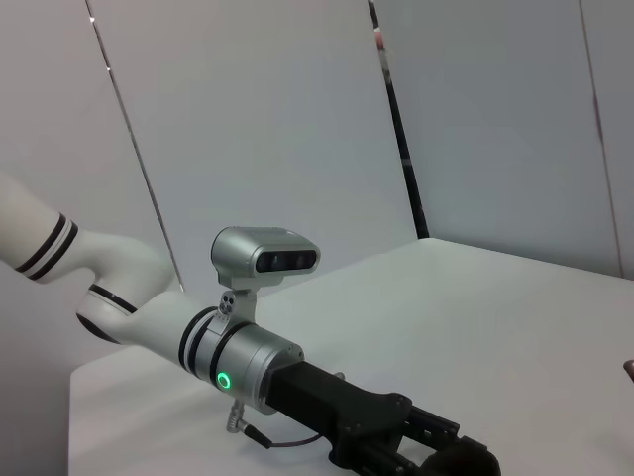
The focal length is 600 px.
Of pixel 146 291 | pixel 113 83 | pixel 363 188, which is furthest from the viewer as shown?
pixel 363 188

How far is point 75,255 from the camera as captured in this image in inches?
20.53

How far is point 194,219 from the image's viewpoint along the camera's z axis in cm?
87.2

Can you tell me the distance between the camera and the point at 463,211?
0.93 m

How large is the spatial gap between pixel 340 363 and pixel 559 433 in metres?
0.25

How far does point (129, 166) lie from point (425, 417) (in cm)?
56.8

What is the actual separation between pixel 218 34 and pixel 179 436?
1.792 ft

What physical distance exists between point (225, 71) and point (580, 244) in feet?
1.73

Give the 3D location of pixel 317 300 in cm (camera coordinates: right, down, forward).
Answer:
(-0.9, 8.8, 85.6)

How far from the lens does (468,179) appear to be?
0.89 m

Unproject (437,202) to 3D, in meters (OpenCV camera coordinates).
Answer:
(0.187, -0.060, 0.986)

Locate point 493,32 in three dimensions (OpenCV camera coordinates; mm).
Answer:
(207, -252, 737)

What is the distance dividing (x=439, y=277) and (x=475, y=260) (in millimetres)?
67

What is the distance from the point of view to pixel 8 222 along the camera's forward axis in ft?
1.60

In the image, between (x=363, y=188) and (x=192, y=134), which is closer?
(x=192, y=134)

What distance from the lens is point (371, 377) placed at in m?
0.59

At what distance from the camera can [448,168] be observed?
0.92m

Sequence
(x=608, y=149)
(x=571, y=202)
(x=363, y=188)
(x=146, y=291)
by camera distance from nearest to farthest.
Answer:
(x=146, y=291) → (x=608, y=149) → (x=571, y=202) → (x=363, y=188)

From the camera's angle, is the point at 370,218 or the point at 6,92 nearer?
the point at 6,92

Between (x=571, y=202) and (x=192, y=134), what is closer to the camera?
(x=571, y=202)

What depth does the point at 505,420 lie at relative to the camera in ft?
1.55

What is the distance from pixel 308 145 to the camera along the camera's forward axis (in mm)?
923

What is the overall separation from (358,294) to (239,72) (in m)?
0.36
